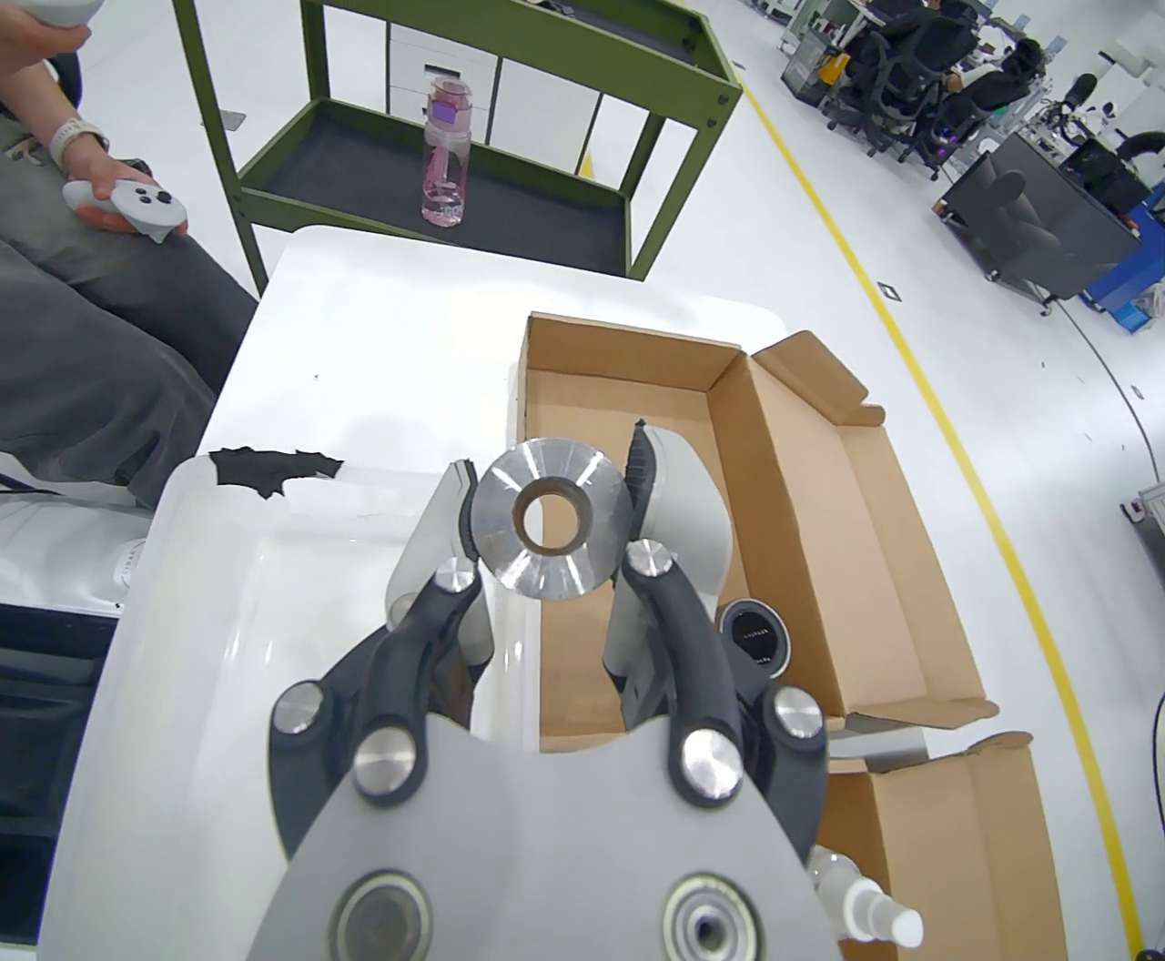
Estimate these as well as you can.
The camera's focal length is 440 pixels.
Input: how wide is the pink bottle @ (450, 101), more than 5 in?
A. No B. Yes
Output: A. No
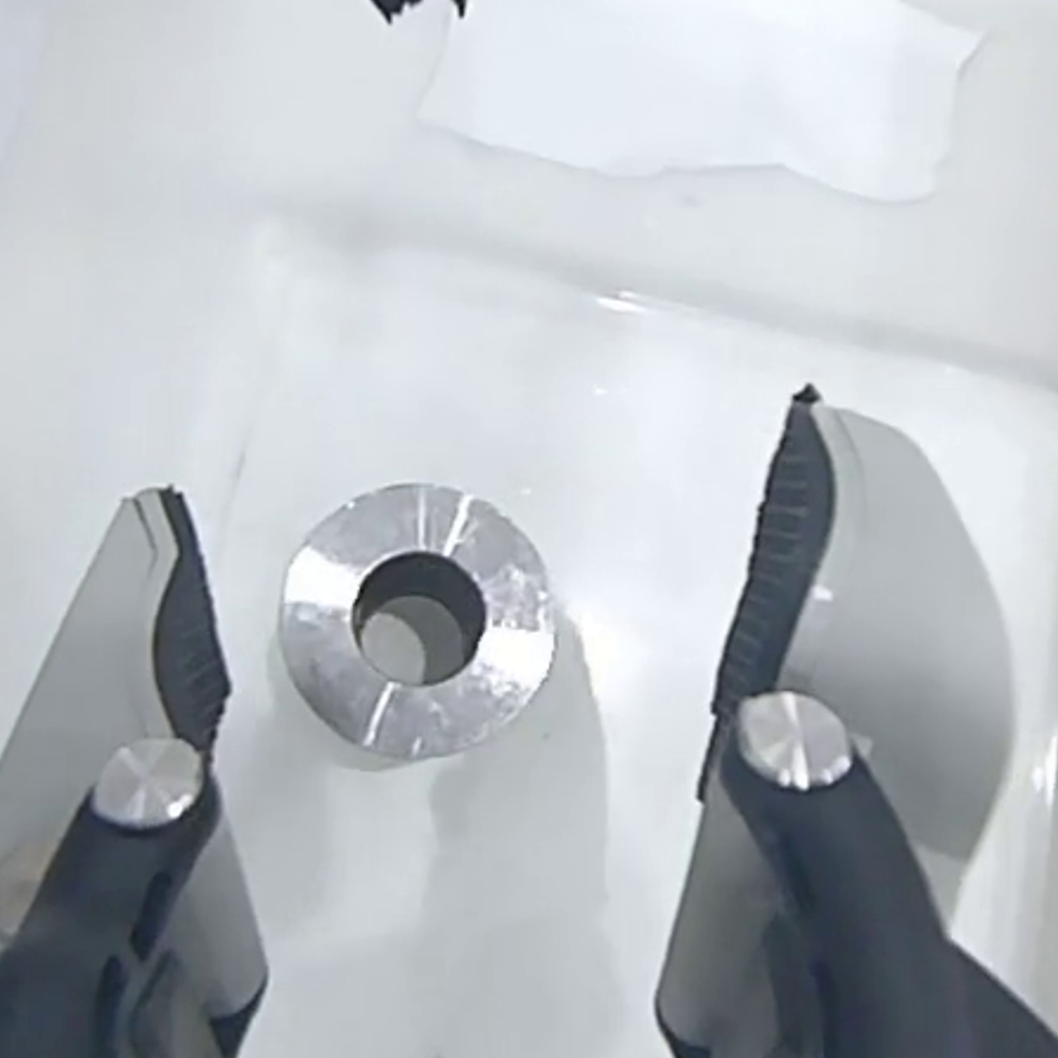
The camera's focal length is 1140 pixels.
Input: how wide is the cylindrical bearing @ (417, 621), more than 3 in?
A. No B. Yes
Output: A. No
